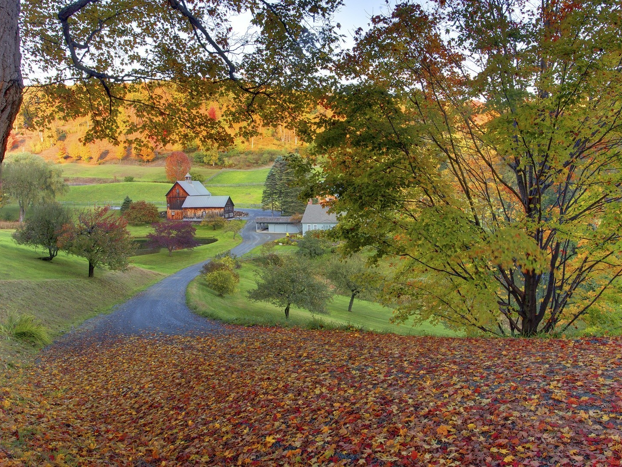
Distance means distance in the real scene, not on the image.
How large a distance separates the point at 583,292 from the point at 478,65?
9292mm

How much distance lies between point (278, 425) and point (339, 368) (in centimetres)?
196

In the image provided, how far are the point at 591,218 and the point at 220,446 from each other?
8.37 metres

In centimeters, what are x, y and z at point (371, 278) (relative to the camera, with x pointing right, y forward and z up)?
(146, 984, -108)

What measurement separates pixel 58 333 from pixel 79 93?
11288 millimetres

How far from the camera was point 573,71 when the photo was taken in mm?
7054

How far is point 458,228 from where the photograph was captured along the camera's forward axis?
7561mm

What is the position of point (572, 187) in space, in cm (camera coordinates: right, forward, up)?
(602, 932, 105)

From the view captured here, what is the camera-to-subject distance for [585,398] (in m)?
4.23

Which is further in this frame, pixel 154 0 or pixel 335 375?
pixel 154 0

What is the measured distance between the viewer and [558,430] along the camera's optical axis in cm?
366

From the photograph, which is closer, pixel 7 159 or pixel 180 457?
pixel 180 457

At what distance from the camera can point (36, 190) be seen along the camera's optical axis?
49494 millimetres

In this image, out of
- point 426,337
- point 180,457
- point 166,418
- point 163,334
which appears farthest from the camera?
point 163,334

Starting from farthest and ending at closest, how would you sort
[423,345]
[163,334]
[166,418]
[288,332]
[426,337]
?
[163,334] > [288,332] > [426,337] > [423,345] > [166,418]

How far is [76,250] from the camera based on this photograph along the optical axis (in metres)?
28.2

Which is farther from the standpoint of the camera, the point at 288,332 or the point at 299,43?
the point at 288,332

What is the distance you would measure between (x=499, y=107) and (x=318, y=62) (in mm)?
3860

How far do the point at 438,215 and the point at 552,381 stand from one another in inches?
144

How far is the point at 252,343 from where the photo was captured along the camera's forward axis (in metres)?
10.2

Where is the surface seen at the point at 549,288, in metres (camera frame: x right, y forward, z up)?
(5.32, 9.05, -1.22)

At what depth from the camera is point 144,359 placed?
416 inches

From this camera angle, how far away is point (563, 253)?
922 cm
